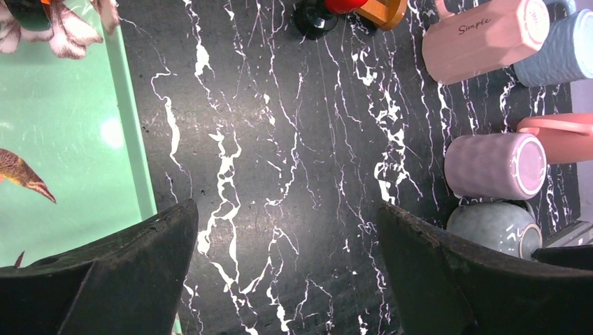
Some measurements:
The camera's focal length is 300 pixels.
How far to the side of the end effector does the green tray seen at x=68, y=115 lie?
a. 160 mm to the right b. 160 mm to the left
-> b
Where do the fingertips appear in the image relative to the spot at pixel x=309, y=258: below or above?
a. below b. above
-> b
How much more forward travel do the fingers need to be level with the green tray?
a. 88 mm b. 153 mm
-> a
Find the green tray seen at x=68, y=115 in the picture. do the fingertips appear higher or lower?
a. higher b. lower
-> b
